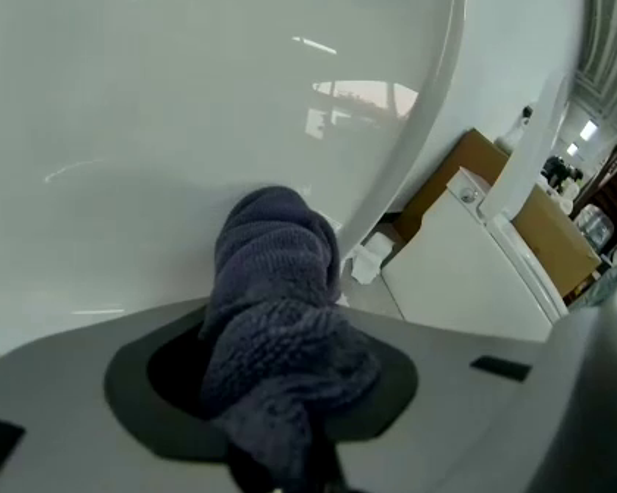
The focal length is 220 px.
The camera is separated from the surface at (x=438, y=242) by 735 mm.
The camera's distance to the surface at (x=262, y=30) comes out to 77 mm.
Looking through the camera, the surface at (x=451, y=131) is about 801 mm away.
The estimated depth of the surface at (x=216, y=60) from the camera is 64 mm.
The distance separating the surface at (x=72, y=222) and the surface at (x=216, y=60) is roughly 123 mm.
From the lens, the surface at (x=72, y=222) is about 84 mm away.
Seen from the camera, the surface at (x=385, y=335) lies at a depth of 80 mm.
